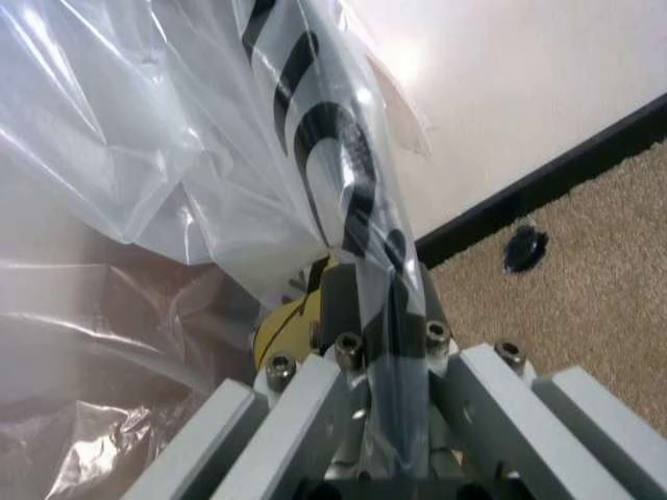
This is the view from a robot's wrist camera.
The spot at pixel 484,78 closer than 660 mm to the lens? Yes
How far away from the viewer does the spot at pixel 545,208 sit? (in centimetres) 45 cm
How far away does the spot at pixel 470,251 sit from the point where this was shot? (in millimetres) 488 mm
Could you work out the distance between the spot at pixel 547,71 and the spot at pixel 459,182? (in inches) 5 in
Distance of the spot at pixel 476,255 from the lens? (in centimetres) 48 cm
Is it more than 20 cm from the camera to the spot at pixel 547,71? Yes
